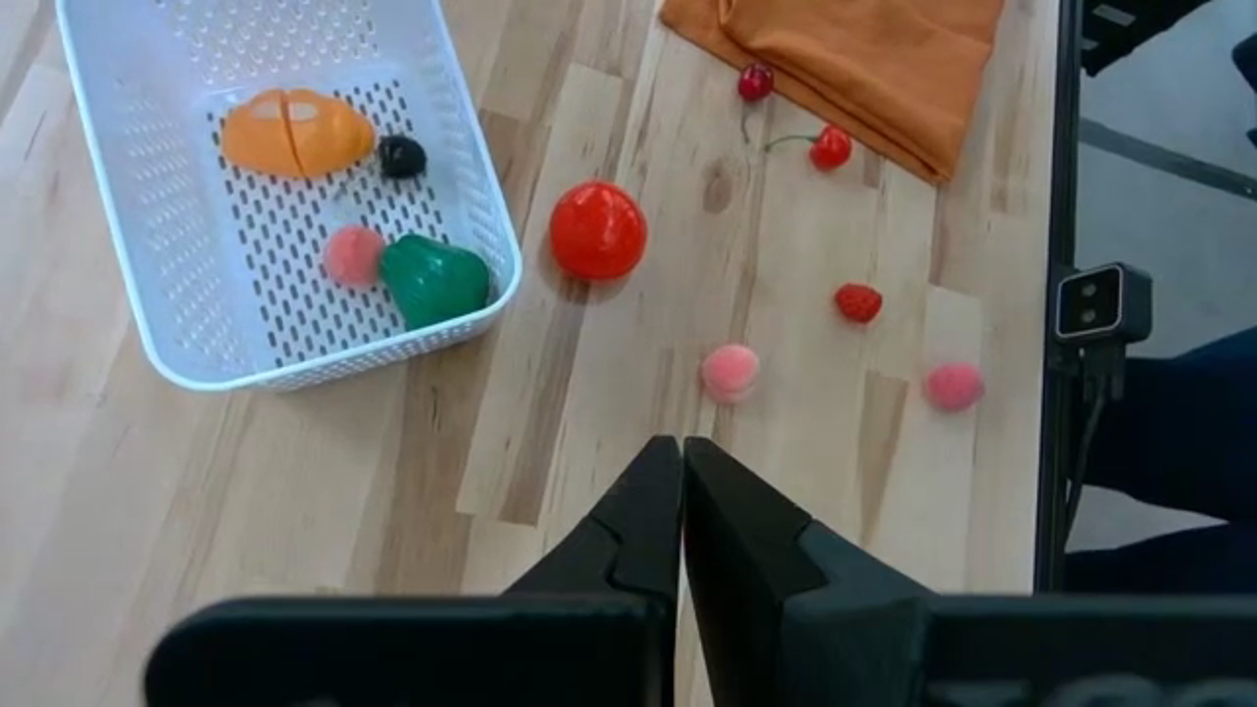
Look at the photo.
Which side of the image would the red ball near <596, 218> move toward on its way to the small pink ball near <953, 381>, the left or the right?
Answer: right
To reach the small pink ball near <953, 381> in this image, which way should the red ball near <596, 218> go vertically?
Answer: down
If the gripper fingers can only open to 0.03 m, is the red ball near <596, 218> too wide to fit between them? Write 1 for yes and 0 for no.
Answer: 1
